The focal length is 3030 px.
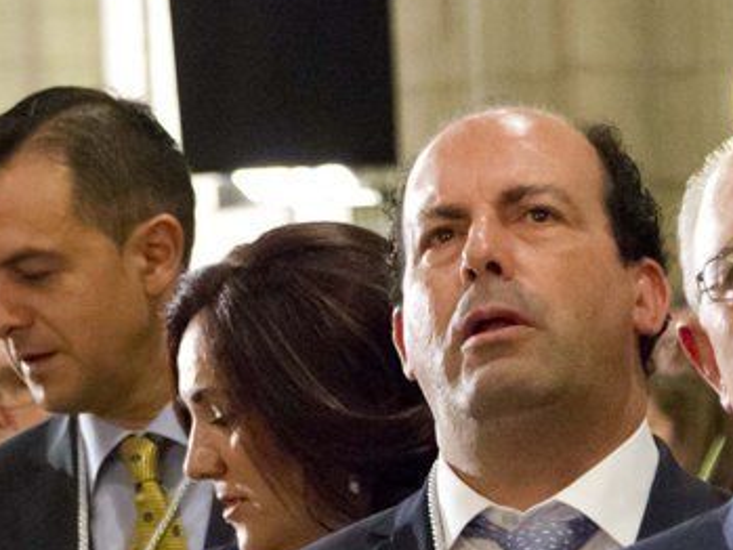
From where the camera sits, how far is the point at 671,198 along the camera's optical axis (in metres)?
10.3

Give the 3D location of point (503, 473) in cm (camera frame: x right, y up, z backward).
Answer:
(15, -22, -338)

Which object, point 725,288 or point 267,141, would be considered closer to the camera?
point 725,288

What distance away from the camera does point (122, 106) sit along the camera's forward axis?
4.56 m

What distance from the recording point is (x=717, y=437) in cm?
584

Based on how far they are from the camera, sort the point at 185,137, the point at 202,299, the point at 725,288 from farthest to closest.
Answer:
the point at 185,137
the point at 202,299
the point at 725,288

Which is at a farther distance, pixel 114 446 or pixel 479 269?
pixel 114 446

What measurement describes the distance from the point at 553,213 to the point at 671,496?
13.9 inches

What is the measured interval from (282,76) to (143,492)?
311 centimetres

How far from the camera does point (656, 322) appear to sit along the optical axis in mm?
3639

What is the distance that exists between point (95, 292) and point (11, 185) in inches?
7.8

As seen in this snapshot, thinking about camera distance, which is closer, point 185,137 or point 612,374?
point 612,374

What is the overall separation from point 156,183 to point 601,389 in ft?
3.98

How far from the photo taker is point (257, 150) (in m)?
7.17

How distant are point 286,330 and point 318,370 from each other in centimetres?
7

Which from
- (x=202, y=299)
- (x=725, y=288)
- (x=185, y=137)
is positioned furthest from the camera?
(x=185, y=137)

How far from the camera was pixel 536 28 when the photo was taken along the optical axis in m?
10.00

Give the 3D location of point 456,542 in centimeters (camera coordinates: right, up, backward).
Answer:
(10, -30, -339)

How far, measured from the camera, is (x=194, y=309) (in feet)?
12.8

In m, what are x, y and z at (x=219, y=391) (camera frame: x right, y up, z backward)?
(-0.18, -0.15, -3.80)

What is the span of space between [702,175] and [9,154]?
53.4 inches

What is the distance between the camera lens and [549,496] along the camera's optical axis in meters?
3.42

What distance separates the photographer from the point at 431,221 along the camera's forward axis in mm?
3503
